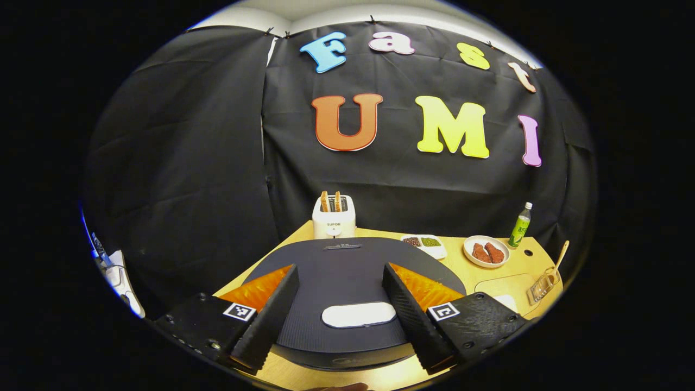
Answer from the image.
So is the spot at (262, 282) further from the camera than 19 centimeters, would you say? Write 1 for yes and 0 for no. 0
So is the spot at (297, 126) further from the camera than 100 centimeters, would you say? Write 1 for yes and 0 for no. 0
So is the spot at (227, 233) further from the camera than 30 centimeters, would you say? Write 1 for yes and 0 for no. 1
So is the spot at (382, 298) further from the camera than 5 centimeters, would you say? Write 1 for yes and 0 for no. 1
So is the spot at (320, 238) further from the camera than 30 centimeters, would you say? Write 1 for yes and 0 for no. 1
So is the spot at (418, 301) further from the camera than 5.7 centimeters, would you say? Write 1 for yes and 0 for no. 1
